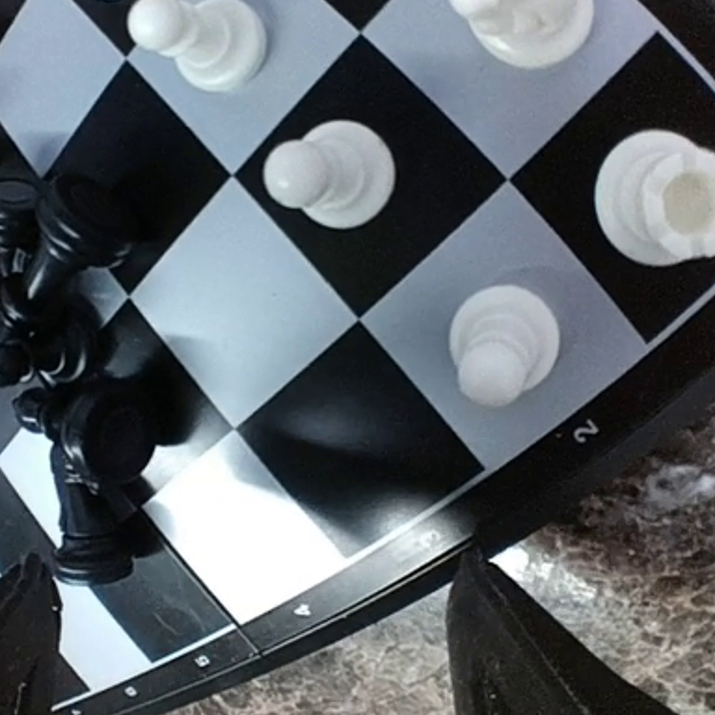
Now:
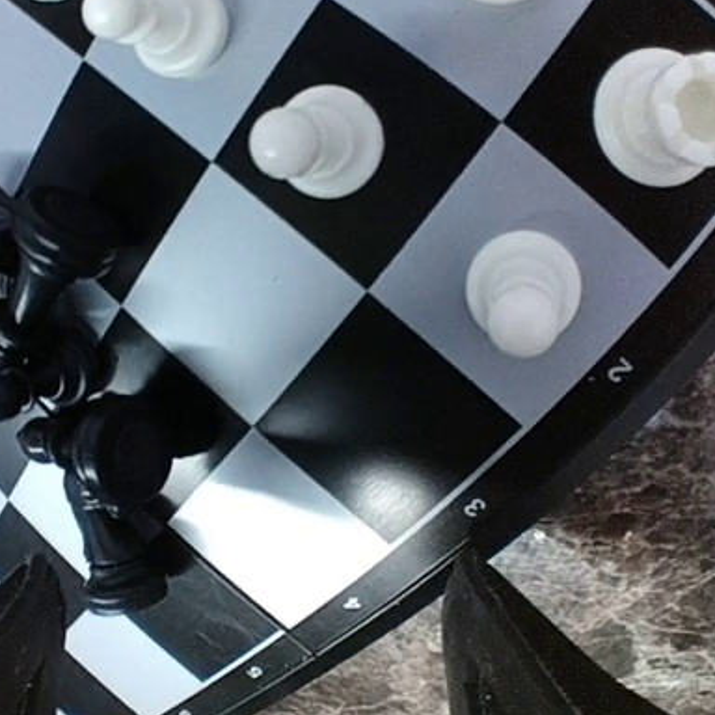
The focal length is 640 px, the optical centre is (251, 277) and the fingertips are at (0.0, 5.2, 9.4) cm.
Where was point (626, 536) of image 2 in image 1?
[672, 598]
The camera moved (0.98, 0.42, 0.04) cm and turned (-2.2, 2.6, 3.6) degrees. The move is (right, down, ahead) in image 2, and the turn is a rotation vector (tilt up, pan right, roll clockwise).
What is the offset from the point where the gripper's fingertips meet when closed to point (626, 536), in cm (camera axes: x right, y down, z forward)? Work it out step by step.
Same point in image 1: (672, 598)
Lens distortion: too large to triangulate
Depth ~ 9.9 cm
Right of the camera ~ 7.0 cm
Down from the camera ~ 4.8 cm
From the fingertips = (right, down, depth) - fingertips = (7.0, 4.8, 9.9) - (0.0, 5.2, 9.4) = (7.0, -0.4, 0.5) cm
Between the fingers? no
